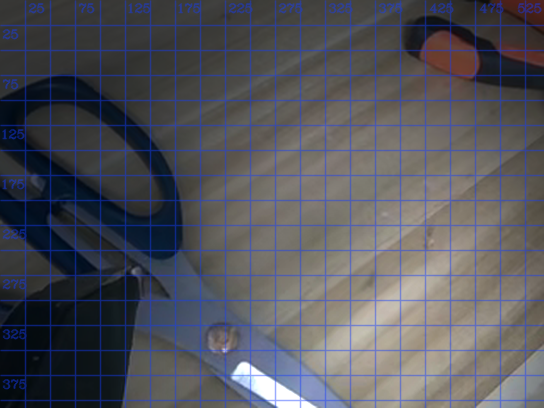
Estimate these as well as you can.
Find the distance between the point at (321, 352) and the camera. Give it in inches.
Its depth is about 8.1 inches.
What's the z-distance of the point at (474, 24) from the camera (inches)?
Around 11.0 inches.
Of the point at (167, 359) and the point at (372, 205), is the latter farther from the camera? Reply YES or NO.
YES.
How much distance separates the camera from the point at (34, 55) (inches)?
Close to 9.8 inches.
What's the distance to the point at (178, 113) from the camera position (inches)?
Its depth is about 9.6 inches.
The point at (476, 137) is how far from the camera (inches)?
About 9.9 inches from the camera.
